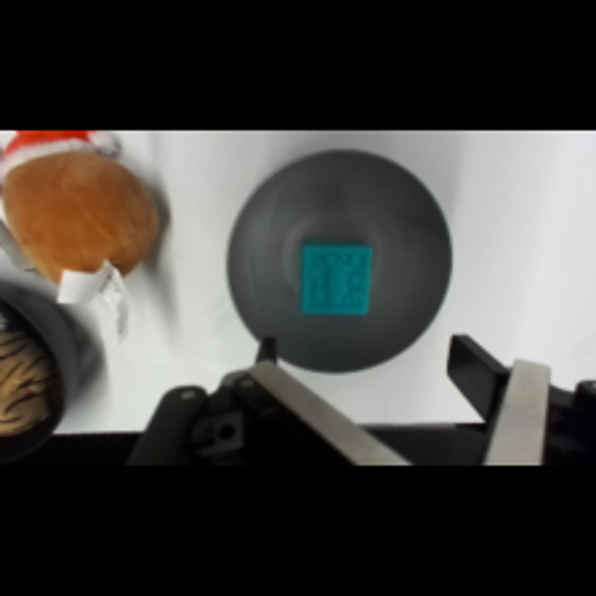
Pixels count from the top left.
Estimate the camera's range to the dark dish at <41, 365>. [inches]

Roughly 11.4 inches.

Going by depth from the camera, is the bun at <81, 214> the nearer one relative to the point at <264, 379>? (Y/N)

N

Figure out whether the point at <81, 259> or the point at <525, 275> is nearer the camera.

That would be the point at <81, 259>.

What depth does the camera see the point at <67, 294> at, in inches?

8.5 inches, roughly.

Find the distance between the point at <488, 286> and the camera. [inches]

12.2 inches or so.

